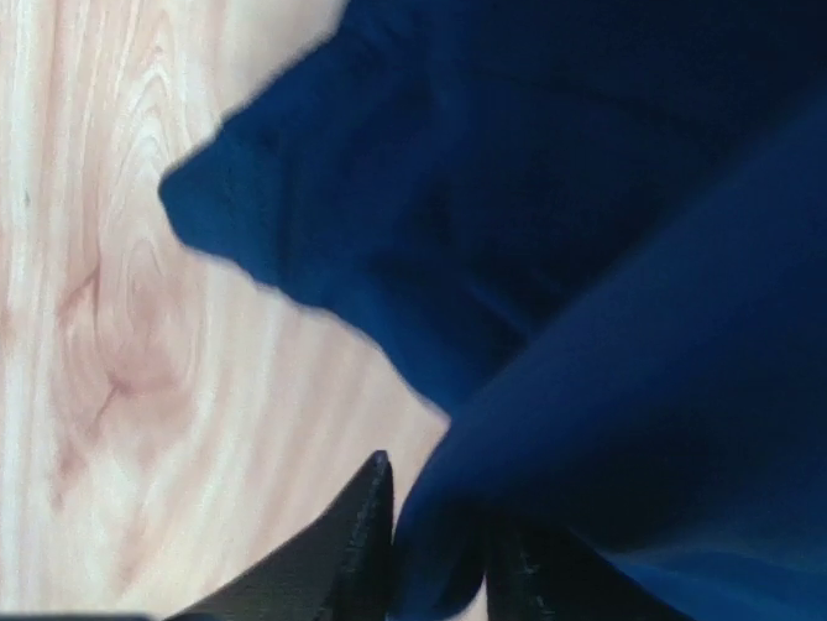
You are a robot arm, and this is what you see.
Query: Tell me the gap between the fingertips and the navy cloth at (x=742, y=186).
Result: approximately 75 mm
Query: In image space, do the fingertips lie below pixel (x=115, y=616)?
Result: no
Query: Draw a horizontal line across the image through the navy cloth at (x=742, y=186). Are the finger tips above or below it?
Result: below
